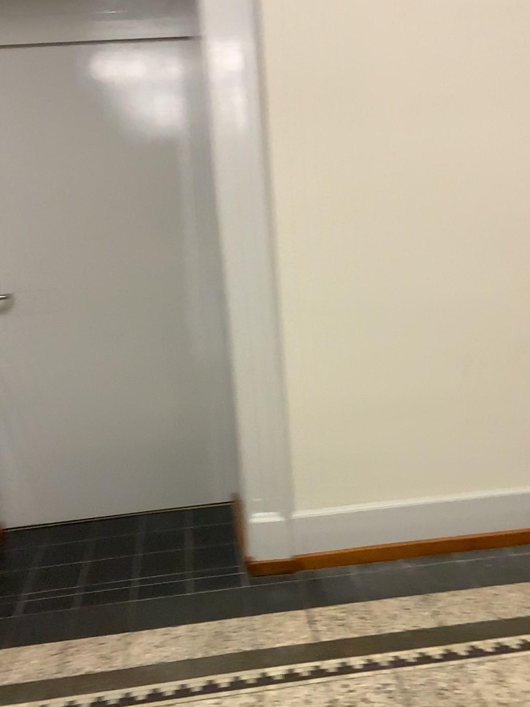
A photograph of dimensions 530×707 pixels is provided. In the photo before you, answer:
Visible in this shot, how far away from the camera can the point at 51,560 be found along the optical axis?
3239 mm

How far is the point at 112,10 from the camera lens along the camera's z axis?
3.15 metres

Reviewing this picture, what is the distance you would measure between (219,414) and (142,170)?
3.40 feet

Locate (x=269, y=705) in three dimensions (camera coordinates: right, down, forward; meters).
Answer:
(0.01, 1.00, 2.28)

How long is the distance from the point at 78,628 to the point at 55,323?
4.23 feet

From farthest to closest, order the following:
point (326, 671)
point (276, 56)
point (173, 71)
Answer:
point (173, 71) > point (276, 56) > point (326, 671)

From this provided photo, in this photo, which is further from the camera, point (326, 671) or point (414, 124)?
point (414, 124)

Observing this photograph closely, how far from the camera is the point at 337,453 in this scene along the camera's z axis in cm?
299

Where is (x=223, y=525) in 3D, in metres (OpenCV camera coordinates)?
(-0.18, 0.75, 3.50)

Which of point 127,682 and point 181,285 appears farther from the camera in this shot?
point 181,285

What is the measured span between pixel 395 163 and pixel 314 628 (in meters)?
1.59

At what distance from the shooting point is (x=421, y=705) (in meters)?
2.22

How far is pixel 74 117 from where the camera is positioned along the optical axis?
3.24 meters

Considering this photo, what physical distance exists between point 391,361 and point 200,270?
0.90 m

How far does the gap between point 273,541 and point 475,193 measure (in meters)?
1.46

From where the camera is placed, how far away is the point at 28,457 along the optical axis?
3.54 metres

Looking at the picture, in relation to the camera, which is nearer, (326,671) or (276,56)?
(326,671)

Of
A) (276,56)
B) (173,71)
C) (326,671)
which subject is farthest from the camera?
(173,71)

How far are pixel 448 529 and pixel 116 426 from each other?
148 cm

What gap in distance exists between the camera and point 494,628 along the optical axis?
254cm

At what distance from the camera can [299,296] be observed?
2.84m

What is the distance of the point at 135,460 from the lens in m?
3.60

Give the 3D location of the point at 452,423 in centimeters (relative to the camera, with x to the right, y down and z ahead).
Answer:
(71, 26, 301)
